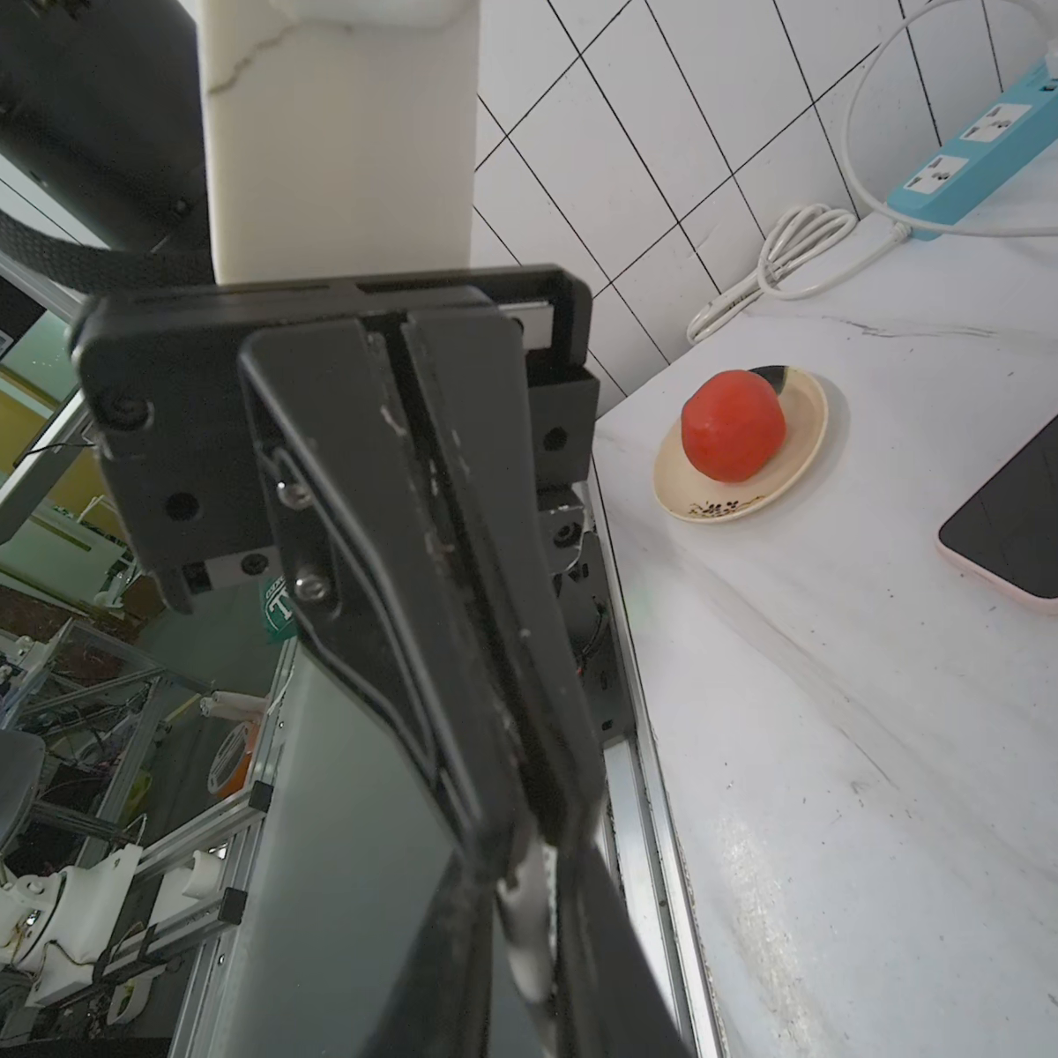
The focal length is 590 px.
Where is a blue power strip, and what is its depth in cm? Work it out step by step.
Pixel: (1039, 108)
Edges: (991, 107), (1033, 157)
Apparent size = √((1033 − 991)² + (157 − 107)²) = 65 px
Real size ≈ 5.3 cm
Depth = focal length × real size / apparent size = 590 × 5.3 / 65 = 48.1 cm
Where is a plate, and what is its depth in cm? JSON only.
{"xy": [692, 497], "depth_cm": 50.8}
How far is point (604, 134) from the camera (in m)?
0.550
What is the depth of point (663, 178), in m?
0.576
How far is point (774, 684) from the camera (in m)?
0.380
